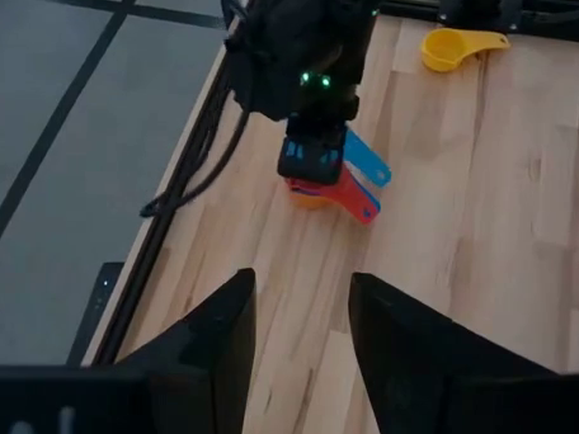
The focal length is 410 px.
### How far apart are the surface at 333,229 and the surface at 142,70 in real space, point to point?
1.56 meters.

### I want to know how far the surface at 150,93 is from the surface at 126,163.
0.34 meters.

### Does the surface at 89,359 or the surface at 126,163 sit farther from the camera?
The surface at 126,163.

### So how far is the surface at 89,359 from the surface at 545,132?
0.70 meters.

### Range to the surface at 545,132?
0.61 meters.

### If I'm looking through this camera, how far away is the surface at 150,93?
1.73 meters.

### Depth of the surface at 142,70 minus depth of the surface at 333,229?
1.22 meters.

